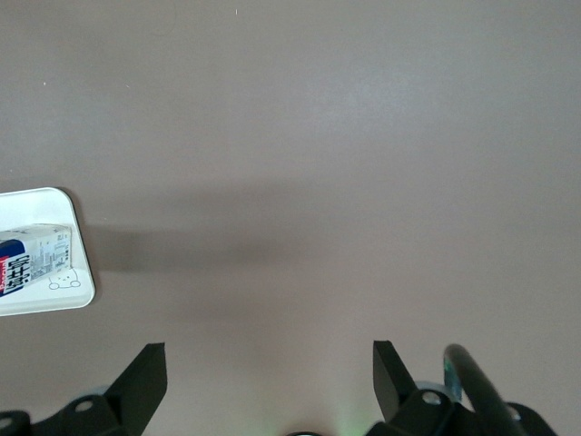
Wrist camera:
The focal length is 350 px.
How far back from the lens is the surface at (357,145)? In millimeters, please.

558 millimetres

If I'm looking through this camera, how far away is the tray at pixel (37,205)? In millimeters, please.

595 millimetres

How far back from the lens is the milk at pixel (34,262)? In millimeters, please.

523 millimetres

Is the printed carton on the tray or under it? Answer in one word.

On

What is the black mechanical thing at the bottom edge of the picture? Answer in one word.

Gripper

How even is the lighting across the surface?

The lighting is uneven, with soft bright patches and a blurry shadow near the middle.

